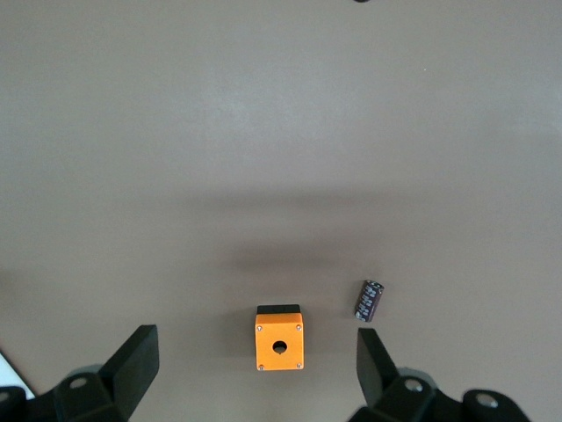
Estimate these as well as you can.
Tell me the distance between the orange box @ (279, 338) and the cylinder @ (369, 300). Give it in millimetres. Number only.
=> 154
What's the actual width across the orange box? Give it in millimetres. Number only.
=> 73
